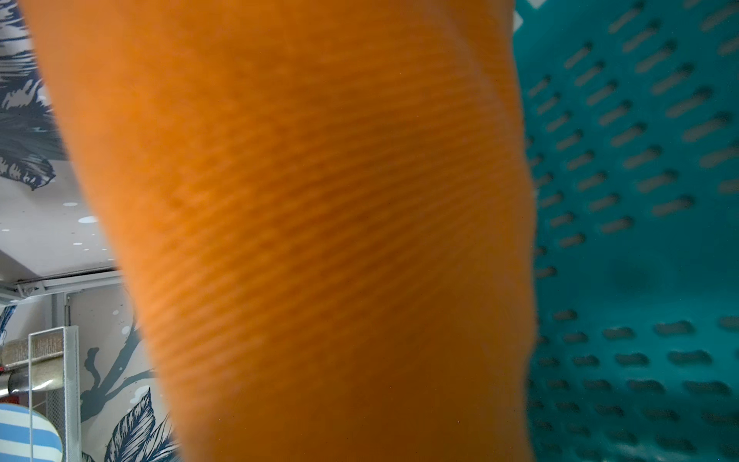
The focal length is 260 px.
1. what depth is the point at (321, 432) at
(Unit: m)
0.055m.
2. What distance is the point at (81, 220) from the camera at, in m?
0.473m.
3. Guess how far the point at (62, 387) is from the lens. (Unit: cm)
61.5cm.
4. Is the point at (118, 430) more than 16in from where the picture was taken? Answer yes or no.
Yes.
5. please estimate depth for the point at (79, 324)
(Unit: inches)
26.1in.
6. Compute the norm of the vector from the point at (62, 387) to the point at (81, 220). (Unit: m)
0.441m.
